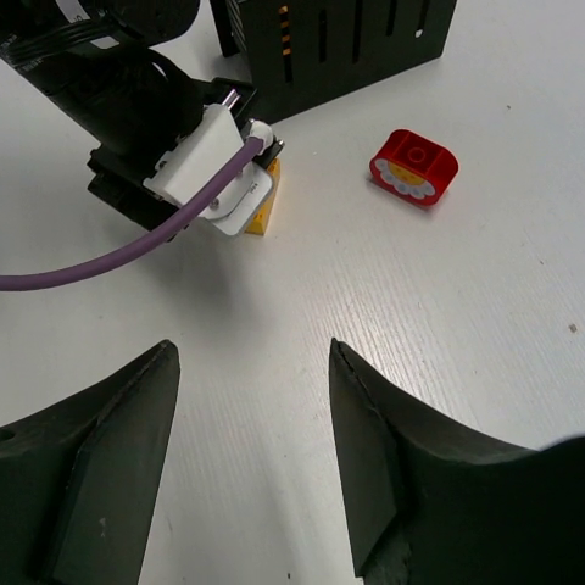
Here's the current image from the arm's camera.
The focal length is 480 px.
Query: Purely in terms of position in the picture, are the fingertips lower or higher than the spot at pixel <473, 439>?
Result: higher
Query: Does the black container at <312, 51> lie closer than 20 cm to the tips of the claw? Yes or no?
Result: no
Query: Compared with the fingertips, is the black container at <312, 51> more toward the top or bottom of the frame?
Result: top
